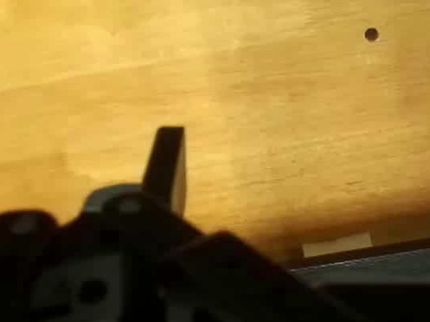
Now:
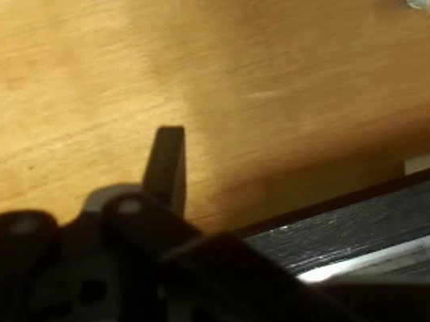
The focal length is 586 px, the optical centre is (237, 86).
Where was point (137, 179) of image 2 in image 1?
[373, 180]
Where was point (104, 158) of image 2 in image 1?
[351, 161]
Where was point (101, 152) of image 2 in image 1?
[350, 156]
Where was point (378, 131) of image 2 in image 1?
out of view
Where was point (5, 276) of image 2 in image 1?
on the gripper
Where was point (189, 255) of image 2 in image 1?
on the gripper
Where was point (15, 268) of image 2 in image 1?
on the gripper
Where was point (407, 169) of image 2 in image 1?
out of view
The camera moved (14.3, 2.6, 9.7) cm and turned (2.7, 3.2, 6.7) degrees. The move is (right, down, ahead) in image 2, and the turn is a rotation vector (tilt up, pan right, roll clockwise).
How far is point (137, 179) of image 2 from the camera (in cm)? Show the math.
Same point in image 1: (373, 180)
Lens distortion: small
Corrected for the turn = (373, 180) rotated by (-2.7, -3.2, -6.7) degrees = (351, 193)
Shift in x = 351 − 137 = 214 px
Pixels from centre = 351 − 237 = 114 px
Depth = (focal length × move right − pixels from centre × move ahead) ÷ shift = (586 × 14.3 − 114 × 9.7) ÷ 214 = (8379.8 − 1105.8) ÷ 214 = 7274 ÷ 214 = 34.0 cm
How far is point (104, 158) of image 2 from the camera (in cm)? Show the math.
Same point in image 1: (351, 161)
Lens distortion: small
Corrected for the turn = (351, 161) rotated by (-2.7, -3.2, -6.7) degrees = (328, 176)
Shift in x = 328 − 104 = 224 px
Pixels from centre = 328 − 237 = 91 px
Depth = (focal length × move right − pixels from centre × move ahead) ÷ shift = (586 × 14.3 − 91 × 9.7) ÷ 224 = (8379.8 − 882.7) ÷ 224 = 7497.1 ÷ 224 = 33.5 cm
